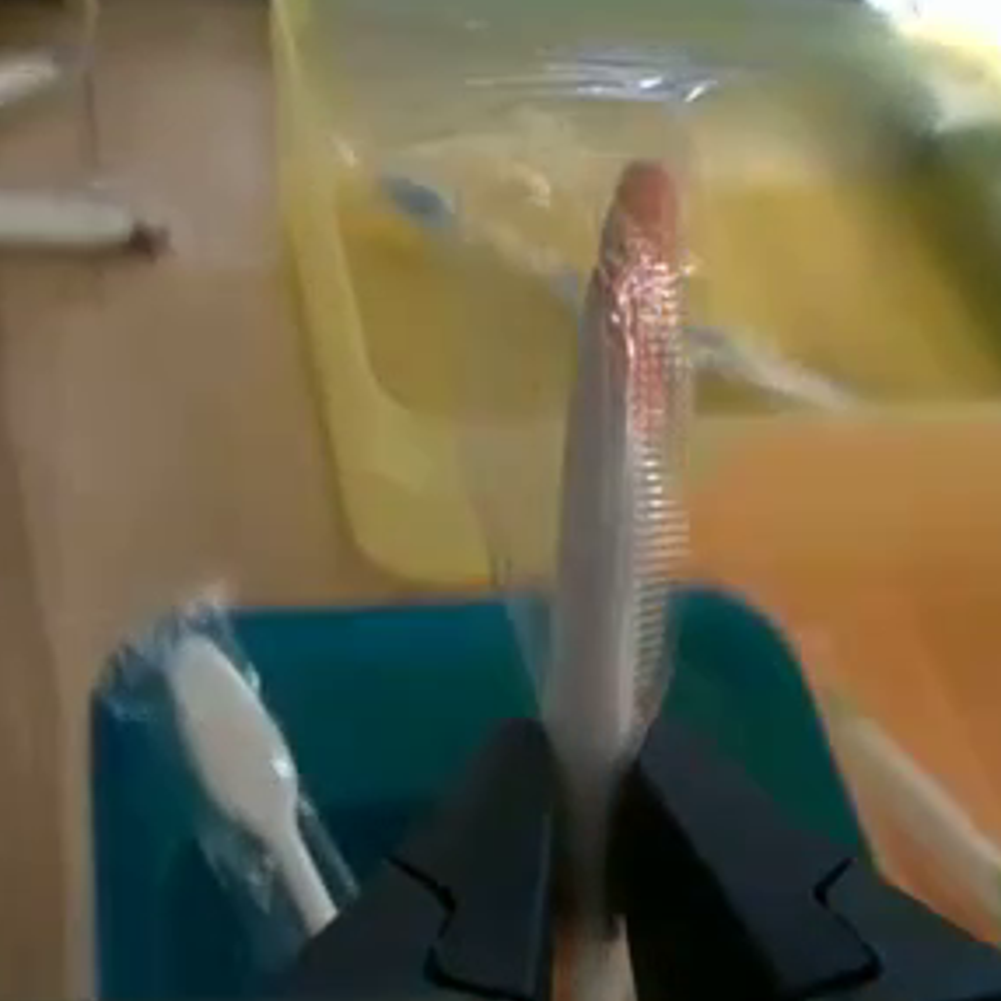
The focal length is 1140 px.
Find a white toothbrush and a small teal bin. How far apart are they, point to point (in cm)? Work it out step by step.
White toothbrush: pixel (243, 761), depth ≈ 17.4 cm
Small teal bin: pixel (390, 680), depth ≈ 21.5 cm
Gap in the image plane ≈ 2.1 cm
Depth gap = 21.5 - 17.4 = 4.1 cm
Distance = √(gap in the image plane² + depth gap²) = √(2.1² + 4.1²) = 4.6 cm
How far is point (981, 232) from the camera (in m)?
0.398
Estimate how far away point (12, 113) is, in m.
0.352
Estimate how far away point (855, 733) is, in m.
0.276
